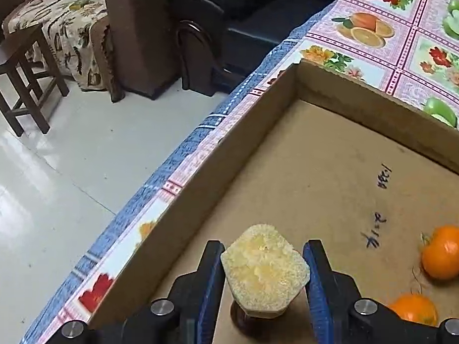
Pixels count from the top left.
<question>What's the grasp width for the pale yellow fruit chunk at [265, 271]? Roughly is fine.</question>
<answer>approx. 29 mm</answer>
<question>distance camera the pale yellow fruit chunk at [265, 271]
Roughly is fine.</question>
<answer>approx. 102 mm</answer>
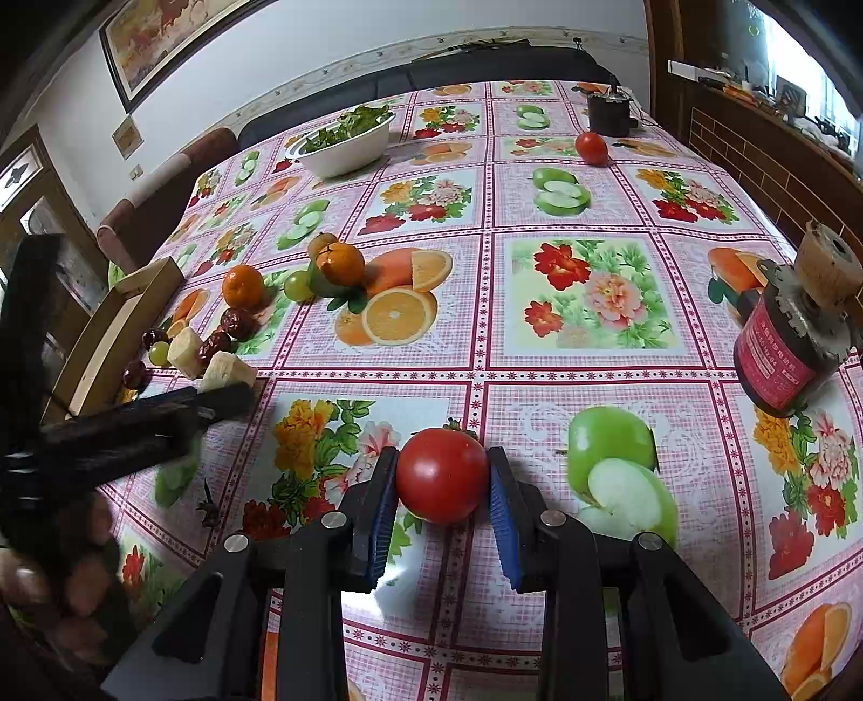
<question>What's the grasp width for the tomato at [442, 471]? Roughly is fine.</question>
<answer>approx. 30 mm</answer>
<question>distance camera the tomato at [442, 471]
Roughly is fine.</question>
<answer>approx. 98 mm</answer>
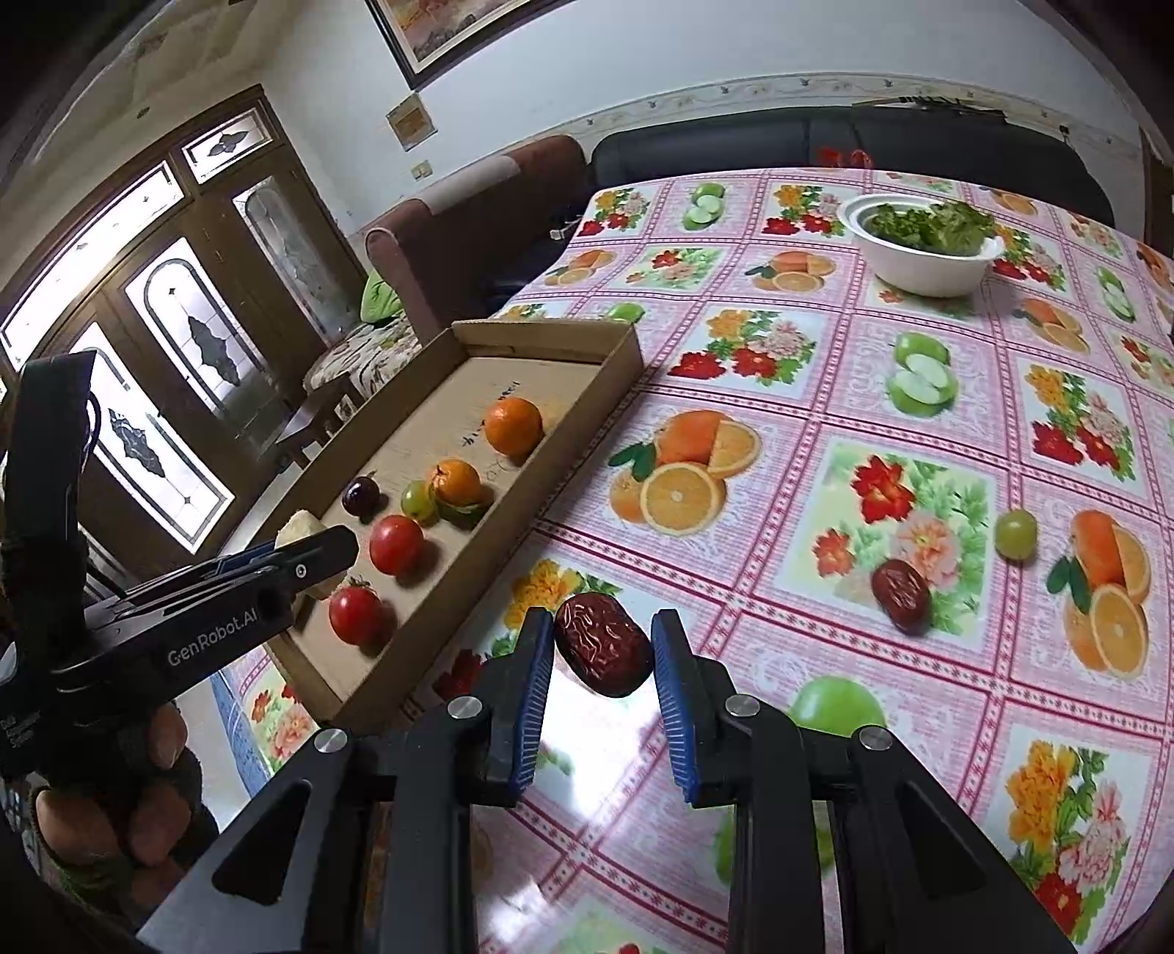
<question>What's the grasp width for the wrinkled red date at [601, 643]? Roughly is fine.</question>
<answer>approx. 22 mm</answer>
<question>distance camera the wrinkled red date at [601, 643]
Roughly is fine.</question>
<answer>approx. 116 mm</answer>
